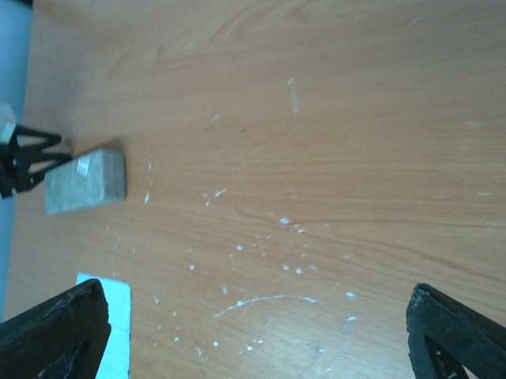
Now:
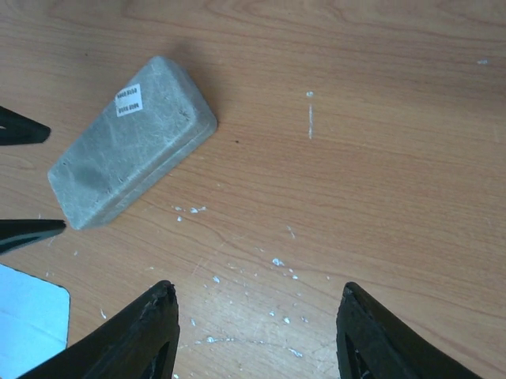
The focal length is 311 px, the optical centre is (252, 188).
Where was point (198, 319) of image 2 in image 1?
[228, 287]
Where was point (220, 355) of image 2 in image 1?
[249, 316]
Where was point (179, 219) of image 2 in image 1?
[206, 203]
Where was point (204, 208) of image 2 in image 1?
[224, 189]
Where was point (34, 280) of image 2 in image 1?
[104, 281]
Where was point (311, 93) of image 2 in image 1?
[292, 80]
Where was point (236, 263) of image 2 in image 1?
[253, 229]
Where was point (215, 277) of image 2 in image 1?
[238, 246]
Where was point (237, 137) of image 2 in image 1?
[243, 128]
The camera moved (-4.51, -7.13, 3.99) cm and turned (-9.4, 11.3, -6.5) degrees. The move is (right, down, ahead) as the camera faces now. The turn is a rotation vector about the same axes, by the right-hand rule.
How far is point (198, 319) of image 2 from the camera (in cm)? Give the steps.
In image 1: (228, 287)
Lens distortion: small
With the camera's turn undone = (228, 287) rotated by (9.4, -11.3, 6.5) degrees = (158, 229)
Parallax in y = 229 - 319 = -90 px
Pixels from centre = 229 - 188 = 41 px
Depth = (focal length * move down - pixels from centre * move ahead) / parallax = (311 * (-7.13) - 41 * 3.99) / (-90) = (-2217.43 - 163.59) / (-90) = -2381.02 / (-90) = 26.5 cm
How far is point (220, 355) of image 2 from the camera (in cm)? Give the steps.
In image 1: (249, 316)
Lens distortion: small
With the camera's turn undone = (249, 316) rotated by (9.4, -11.3, 6.5) degrees = (177, 257)
Parallax in y = 257 - 355 = -98 px
Pixels from centre = 257 - 188 = 69 px
Depth = (focal length * move down - pixels from centre * move ahead) / parallax = (311 * (-7.13) - 69 * 3.99) / (-98) = (-2217.43 - 275.31) / (-98) = -2492.74 / (-98) = 25.4 cm
